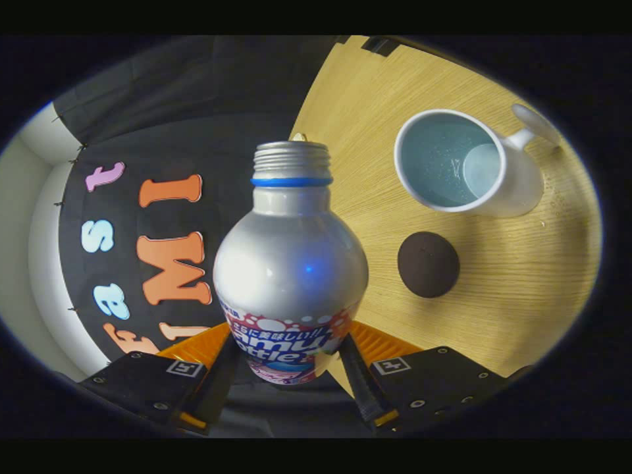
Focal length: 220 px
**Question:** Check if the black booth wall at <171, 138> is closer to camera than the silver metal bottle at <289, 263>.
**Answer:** No.

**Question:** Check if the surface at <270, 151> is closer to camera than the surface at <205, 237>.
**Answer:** Yes.

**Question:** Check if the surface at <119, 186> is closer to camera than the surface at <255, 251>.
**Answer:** No.

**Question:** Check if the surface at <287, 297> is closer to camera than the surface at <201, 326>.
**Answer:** Yes.

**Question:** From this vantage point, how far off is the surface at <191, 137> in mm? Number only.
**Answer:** 568

